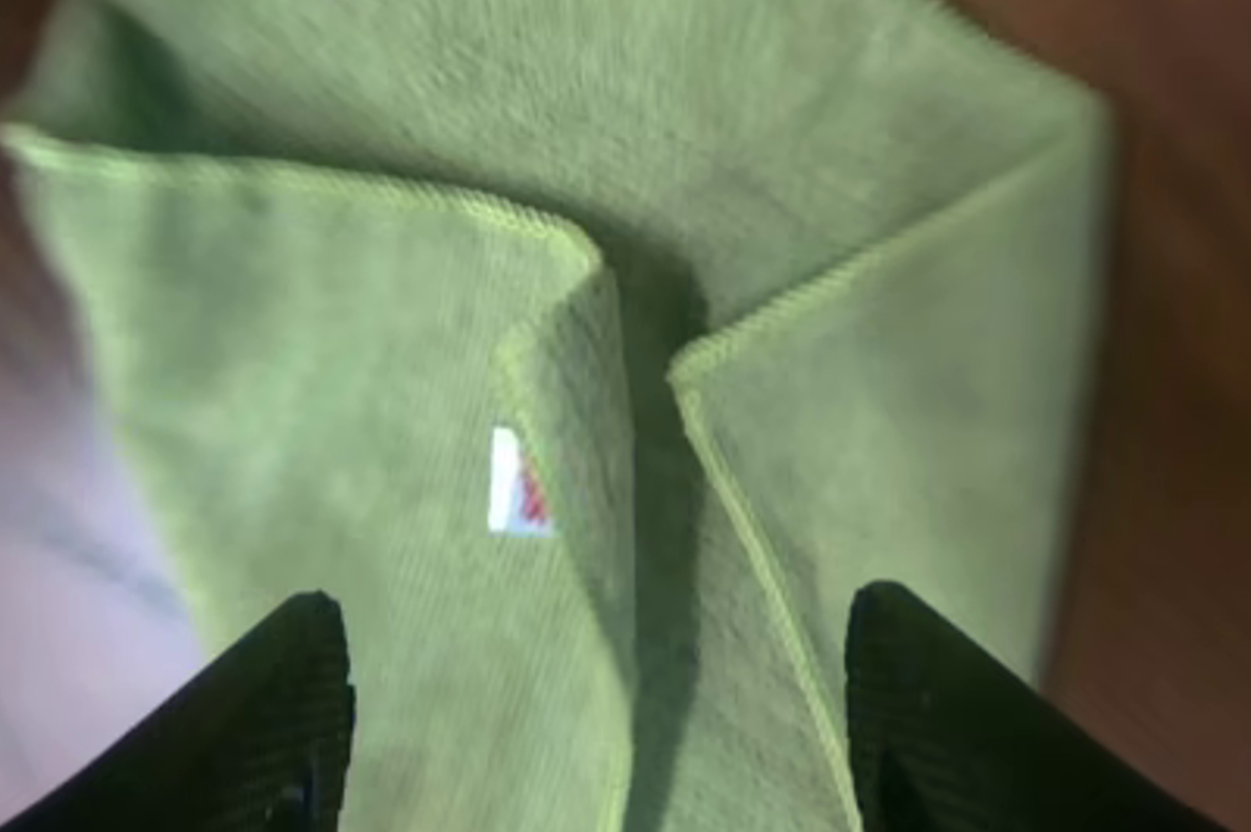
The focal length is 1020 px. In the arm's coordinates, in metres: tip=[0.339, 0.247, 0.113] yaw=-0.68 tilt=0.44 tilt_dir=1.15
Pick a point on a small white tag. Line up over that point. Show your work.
Small white tag: pixel (520, 517)
Where the gripper would land: (649, 457)
Gap right in the picture ≈ -0.028 m
Gap up in the picture ≈ -0.013 m
Picture right, in the arm's axes = (cos(yaw), sin(yaw)) = (cos(-0.68), sin(-0.68)) = (0.778, -0.629)
Picture up, in the arm's axes = (-sin(yaw), cos(yaw)) = (0.629, 0.778)
Move = gap right × picture right + gap up × picture up = -0.028 × (0.778, -0.629) + (-0.013) × (0.629, 0.778) = (-0.030, 0.007) m
Goal = tip + move = (0.339, 0.247) + (-0.030, 0.007) = (0.309, 0.254) m
Length of the move = √((-0.030)² + 0.007²) = 0.031 m
Already lined up (within 0.02 m)? 0.031 ≥ 0.02, so no
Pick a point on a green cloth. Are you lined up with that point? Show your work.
Green cloth: pixel (508, 145)
Where the gripper would land: (649, 457)
Gap right in the picture ≈ -0.031 m
Gap up in the picture ≈ 0.067 m
Picture right, in the arm's axes = (cos(yaw), sin(yaw)) = (cos(-0.68), sin(-0.68)) = (0.778, -0.629)
Picture up, in the arm's axes = (-sin(yaw), cos(yaw)) = (0.629, 0.778)
Move = gap right × picture right + gap up × picture up = -0.031 × (0.778, -0.629) + 0.067 × (0.629, 0.778) = (0.018, 0.072) m
Goal = tip + move = (0.339, 0.247) + (0.018, 0.072) = (0.357, 0.319) m
Length of the move = √(0.018² + 0.072²) = 0.074 m
Lined up (within 0.02 m)? 0.074 ≥ 0.02, so no
